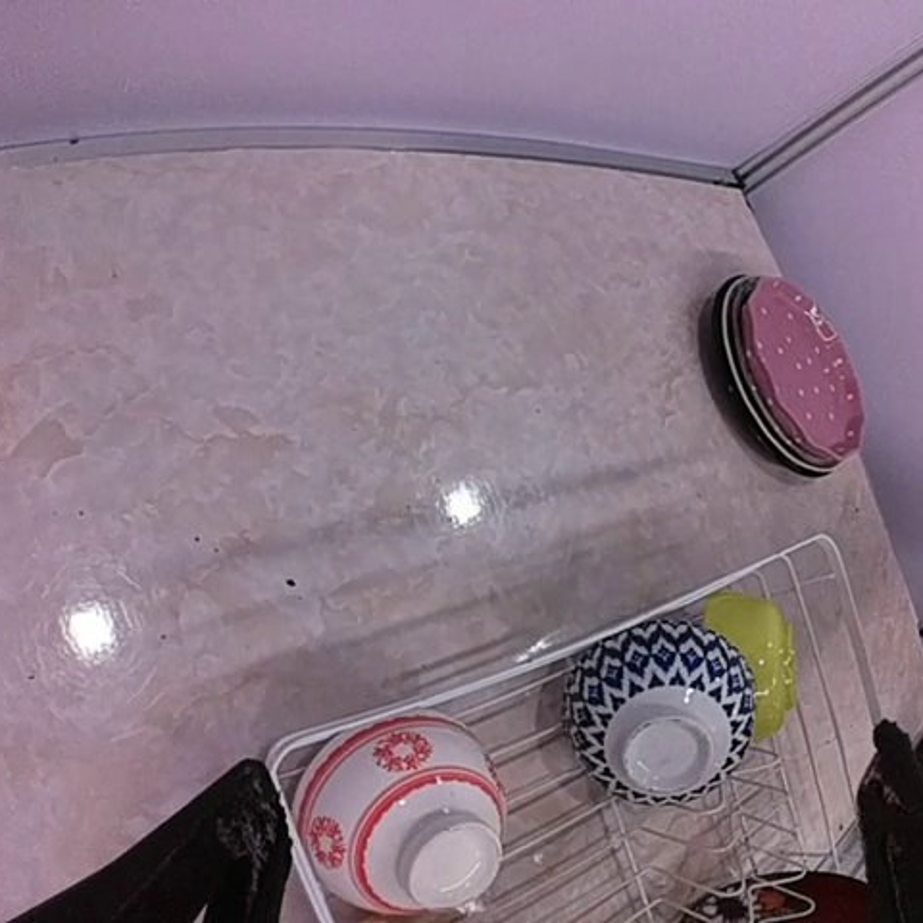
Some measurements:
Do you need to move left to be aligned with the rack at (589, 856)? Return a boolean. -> false
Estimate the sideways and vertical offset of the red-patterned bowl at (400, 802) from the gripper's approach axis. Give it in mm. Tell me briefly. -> You'd move 69 mm to the left and 159 mm down.
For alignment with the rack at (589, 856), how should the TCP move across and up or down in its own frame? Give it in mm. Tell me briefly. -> You'd move 19 mm to the right and 320 mm down.
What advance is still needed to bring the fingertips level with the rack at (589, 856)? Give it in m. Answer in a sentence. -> Depth-wise, along the approach, the rack at (589, 856) lies in front of the fingers by 0.180 m.
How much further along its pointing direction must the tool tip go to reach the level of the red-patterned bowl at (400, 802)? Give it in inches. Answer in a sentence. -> Only counting the approach direction, the red-patterned bowl at (400, 802) is forward of the fingertip plane by 4.3 in.
